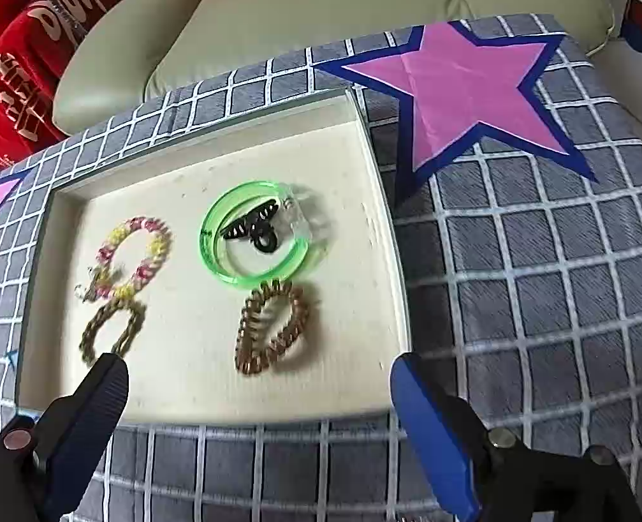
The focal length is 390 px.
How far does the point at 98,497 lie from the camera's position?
215mm

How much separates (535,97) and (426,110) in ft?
0.316

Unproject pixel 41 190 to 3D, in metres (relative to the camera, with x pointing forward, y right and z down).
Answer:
(0.370, -0.326, -0.084)

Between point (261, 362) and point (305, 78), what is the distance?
242 millimetres

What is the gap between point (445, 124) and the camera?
27.0cm

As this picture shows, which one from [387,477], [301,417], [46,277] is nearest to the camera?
[387,477]

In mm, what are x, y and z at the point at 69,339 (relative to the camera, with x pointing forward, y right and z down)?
(271, -205, 67)

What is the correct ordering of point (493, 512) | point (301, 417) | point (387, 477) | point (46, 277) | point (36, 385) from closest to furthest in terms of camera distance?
point (493, 512), point (387, 477), point (301, 417), point (36, 385), point (46, 277)

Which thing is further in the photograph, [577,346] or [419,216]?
[419,216]

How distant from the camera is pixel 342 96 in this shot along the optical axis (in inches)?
10.40

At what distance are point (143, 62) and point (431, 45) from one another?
0.506 metres

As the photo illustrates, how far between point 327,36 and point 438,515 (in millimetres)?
533

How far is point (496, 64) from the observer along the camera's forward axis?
0.927ft

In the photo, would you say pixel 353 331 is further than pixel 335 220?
No

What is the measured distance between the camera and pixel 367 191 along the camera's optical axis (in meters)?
0.261

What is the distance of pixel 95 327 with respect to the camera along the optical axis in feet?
0.867

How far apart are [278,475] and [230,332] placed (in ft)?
0.311

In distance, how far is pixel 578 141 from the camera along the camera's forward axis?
240 millimetres

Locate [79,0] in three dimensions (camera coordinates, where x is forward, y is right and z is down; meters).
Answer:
(0.716, -0.604, -0.695)

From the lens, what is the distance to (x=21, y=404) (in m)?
0.225

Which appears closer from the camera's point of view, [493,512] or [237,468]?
[493,512]

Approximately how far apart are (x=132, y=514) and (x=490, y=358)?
25.2 centimetres

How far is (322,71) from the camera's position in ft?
1.048
